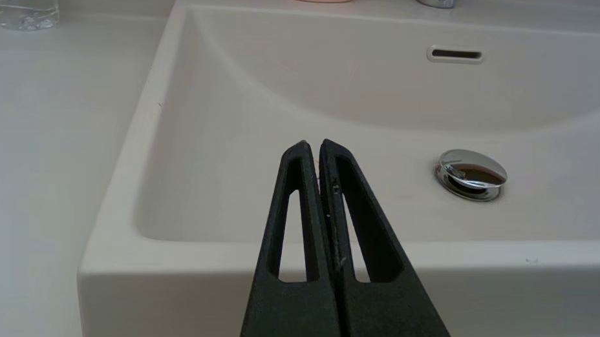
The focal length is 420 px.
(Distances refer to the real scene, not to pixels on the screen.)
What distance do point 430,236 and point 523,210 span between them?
0.360 feet

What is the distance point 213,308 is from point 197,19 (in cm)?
31.6

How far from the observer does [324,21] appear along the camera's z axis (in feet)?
1.421

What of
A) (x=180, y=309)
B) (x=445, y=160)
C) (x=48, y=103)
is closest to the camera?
(x=180, y=309)

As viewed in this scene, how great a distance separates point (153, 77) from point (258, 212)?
12.1 centimetres

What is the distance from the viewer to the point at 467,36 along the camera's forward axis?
463mm

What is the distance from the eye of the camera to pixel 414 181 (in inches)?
16.55

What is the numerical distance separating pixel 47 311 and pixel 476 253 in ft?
0.663

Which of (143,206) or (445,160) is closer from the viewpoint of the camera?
(143,206)

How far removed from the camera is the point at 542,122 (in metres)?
0.505

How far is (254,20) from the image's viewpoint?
419 millimetres

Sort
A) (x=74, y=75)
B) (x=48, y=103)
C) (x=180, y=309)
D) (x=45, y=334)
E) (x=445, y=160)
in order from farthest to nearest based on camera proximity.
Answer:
1. (x=445, y=160)
2. (x=74, y=75)
3. (x=48, y=103)
4. (x=45, y=334)
5. (x=180, y=309)

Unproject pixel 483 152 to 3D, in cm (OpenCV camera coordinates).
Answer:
(20.1, -1.7, 47.3)

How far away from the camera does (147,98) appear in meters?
0.230

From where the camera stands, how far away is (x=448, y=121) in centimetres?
49.2

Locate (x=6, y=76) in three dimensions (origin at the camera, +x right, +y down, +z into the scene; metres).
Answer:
(-0.264, -0.083, 0.360)

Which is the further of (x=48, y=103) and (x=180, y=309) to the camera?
(x=48, y=103)

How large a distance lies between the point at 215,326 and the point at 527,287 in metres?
0.140

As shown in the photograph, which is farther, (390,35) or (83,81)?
(390,35)

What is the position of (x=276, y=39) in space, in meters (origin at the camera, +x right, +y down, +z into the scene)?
(-0.025, -0.132, 0.430)

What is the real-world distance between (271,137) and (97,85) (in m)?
0.165

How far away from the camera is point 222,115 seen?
1.254 feet

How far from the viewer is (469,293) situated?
187mm
